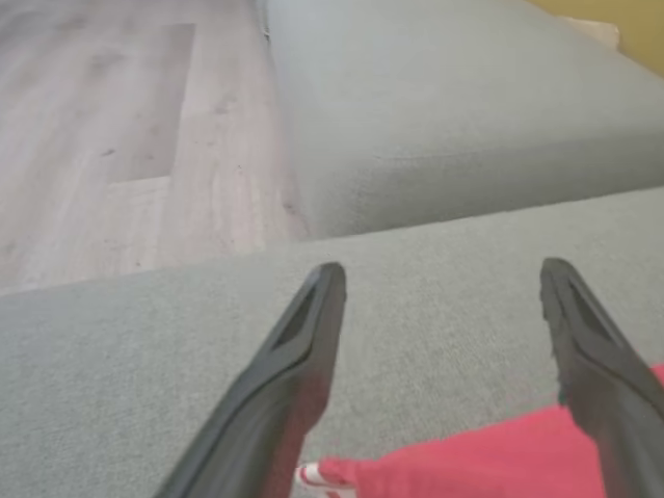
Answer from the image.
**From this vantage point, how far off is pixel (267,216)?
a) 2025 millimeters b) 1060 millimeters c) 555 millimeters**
b

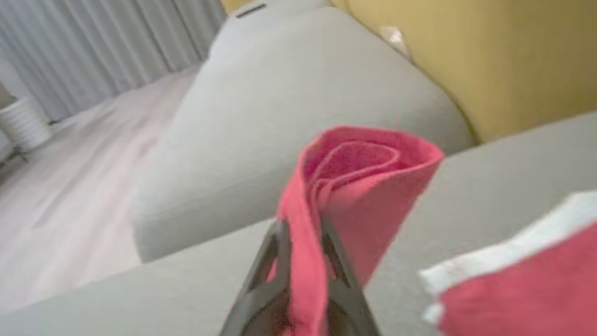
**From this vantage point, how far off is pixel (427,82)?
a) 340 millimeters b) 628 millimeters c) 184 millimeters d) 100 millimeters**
b

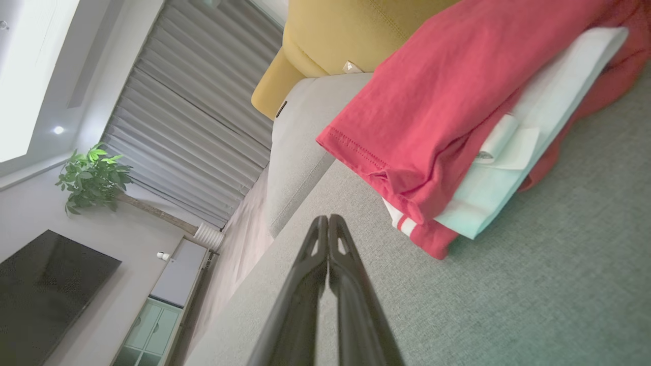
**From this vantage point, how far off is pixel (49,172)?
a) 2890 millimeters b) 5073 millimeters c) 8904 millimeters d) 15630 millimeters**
a

